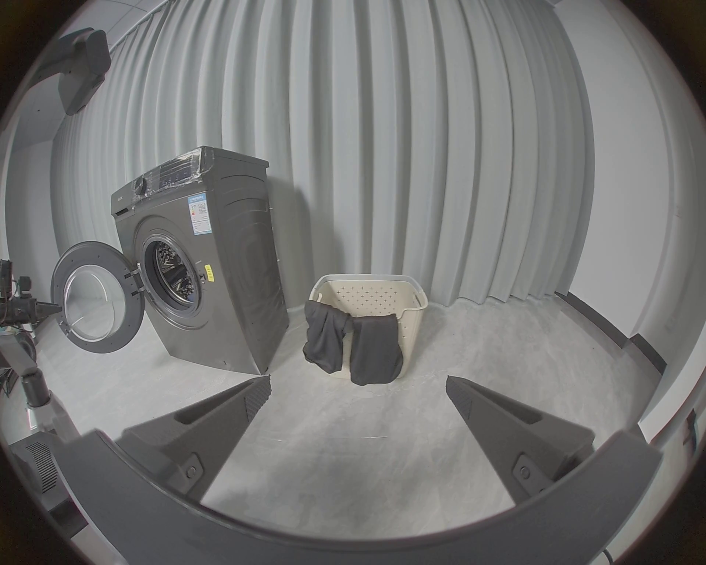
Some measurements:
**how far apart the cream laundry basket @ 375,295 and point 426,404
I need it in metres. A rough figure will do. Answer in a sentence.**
Measured in 3D, the distance from the cream laundry basket @ 375,295 to point 426,404 is 0.47 metres.

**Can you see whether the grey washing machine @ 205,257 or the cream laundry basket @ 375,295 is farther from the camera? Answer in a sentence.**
Out of the grey washing machine @ 205,257 and the cream laundry basket @ 375,295, the one further from the camera is the cream laundry basket.

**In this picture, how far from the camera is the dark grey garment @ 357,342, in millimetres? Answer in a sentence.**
From where the picture was taken, the dark grey garment @ 357,342 is about 559 millimetres away.

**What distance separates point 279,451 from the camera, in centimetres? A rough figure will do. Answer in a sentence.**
In camera coordinates, point 279,451 has a depth of 45 centimetres.

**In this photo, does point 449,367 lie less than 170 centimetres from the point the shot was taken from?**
yes

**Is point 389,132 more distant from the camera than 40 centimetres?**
yes

